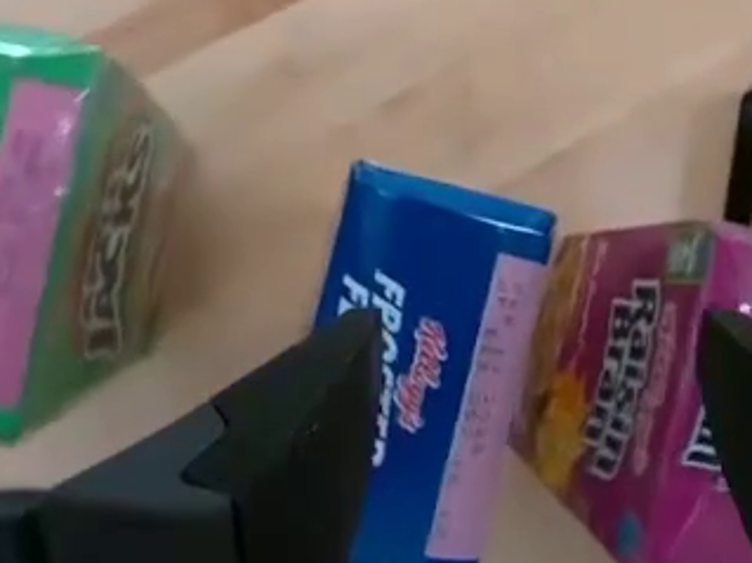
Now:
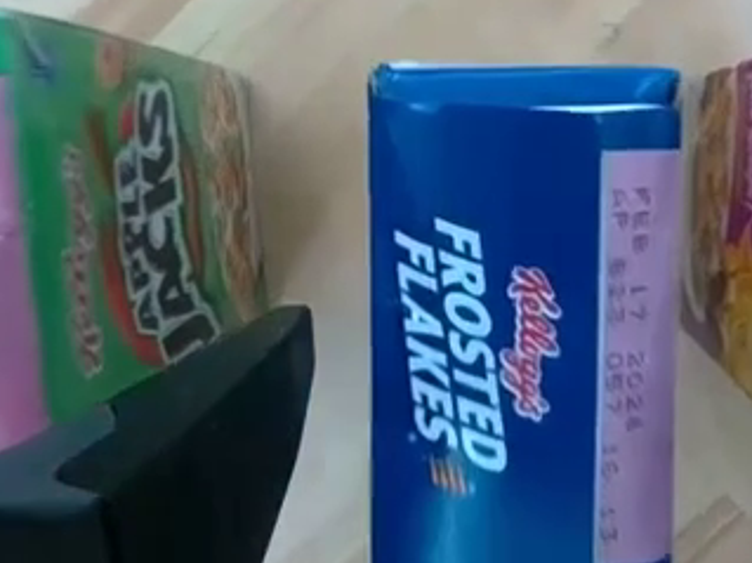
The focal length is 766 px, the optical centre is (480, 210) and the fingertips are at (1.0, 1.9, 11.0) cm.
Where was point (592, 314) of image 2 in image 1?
[468, 362]
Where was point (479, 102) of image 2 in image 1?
[426, 200]
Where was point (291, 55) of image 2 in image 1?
[232, 137]
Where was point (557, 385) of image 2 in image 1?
[432, 408]
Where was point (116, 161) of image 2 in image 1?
[110, 178]
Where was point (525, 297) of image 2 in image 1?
[425, 340]
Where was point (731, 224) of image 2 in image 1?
[562, 355]
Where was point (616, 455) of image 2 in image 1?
[459, 471]
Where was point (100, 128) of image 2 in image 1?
[110, 149]
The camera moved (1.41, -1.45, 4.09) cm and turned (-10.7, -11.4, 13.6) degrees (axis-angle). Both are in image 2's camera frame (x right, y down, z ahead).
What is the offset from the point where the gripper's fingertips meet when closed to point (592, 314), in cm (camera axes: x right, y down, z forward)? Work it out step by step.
In image 1: (468, 362)
Lens distortion: small
With the camera's turn undone = (468, 362) rotated by (10.7, 11.4, -13.6) degrees = (639, 200)
Shift in y = 200 - 314 = -114 px
Pixels from centre = 200 - 210 = -10 px
Depth = (focal length × move down - pixels from centre × move ahead) / shift = (766 × (-1.45) - (-10) × 4.09) / (-114) = (-1110.7 - (-40.9)) / (-114) = -1069.8 / (-114) = 9.4 cm
Right of the camera = (x - centre x) × depth / focal length = (592 - 480) × 9.4 / 766 = 1.4 cm
Down from the camera = (y - centre y) × depth / focal length = (314 - 210) × 9.4 / 766 = 1.3 cm
From the fingertips = (right, down, depth) - fingertips = (1.4, 1.3, 9.4) - (1.0, 1.9, 11.0) = (0.4, -0.6, -1.6) cm
If I closed now, would that point be between the fingertips? maybe
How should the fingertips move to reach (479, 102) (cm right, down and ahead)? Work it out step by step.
In image 1: (426, 200)
Lens distortion: small
With the camera's turn undone = (426, 200) rotated by (10.7, 11.4, -13.6) degrees = (560, 50)
Shift in x = 560 - 479 = 81 px
Pixels from centre = 560 - 480 = 80 px
Depth = (focal length × move right - pixels from centre × move ahead) / shift = (766 × 1.41 - 80 × 4.09) / 81 = (1080.06 - 327.2) / 81 = 752.86 / 81 = 9.3 cm
Right of the camera = (x - centre x) × depth / focal length = (479 - 480) × 9.3 / 766 = 0.0 cm
Down from the camera = (y - centre y) × depth / focal length = (102 - 210) × 9.3 / 766 = -1.3 cm
From the fingertips = (right, down, depth) - fingertips = (0.0, -1.3, 9.3) - (1.0, 1.9, 11.0) = (-1.0, -3.2, -1.7) cm
If I closed now, would that point be between the fingertips? no
